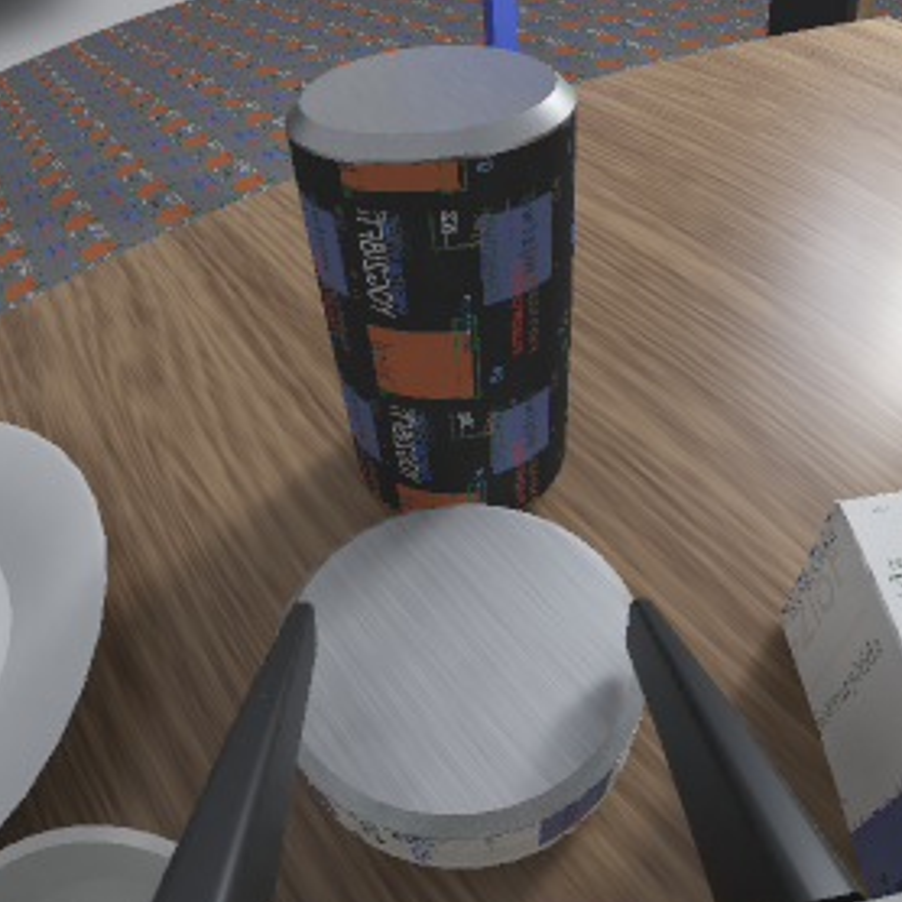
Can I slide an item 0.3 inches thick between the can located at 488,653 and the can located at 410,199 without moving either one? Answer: yes
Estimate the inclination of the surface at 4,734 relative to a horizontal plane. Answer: roughly 22 deg
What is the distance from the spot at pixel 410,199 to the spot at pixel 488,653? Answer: roughly 3.8 inches
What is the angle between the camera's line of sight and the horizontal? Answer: roughly 47 deg
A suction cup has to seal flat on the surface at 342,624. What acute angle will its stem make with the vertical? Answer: roughly 0 deg
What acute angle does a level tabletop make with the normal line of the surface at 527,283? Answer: roughly 0 deg
